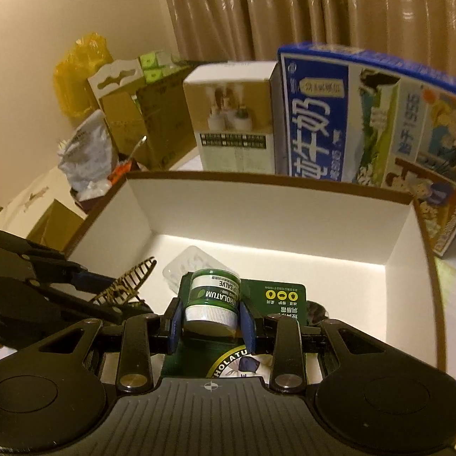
Along the camera's depth axis, the blue milk carton at (369, 118) relative to the green-capped jar is farther.
the on-screen vertical direction for getting the green-capped jar to the blue milk carton at (369, 118) is up
To reach the blue milk carton at (369, 118), the green-capped jar would have to move horizontally in the image, toward the right.
